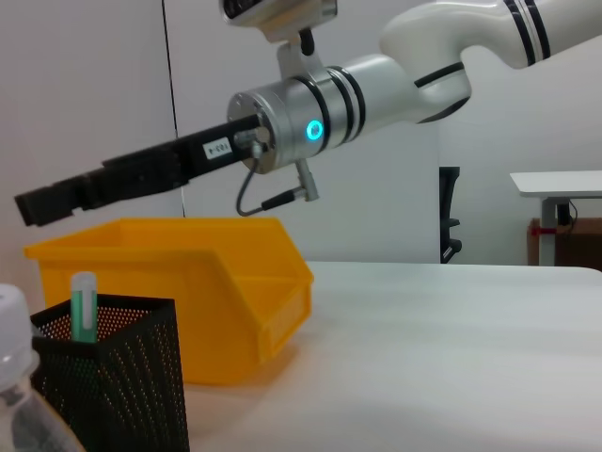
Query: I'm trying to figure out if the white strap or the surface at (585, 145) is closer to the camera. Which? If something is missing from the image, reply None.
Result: None
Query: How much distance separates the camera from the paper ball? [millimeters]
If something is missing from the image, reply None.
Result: None
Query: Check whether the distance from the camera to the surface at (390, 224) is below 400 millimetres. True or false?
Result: False
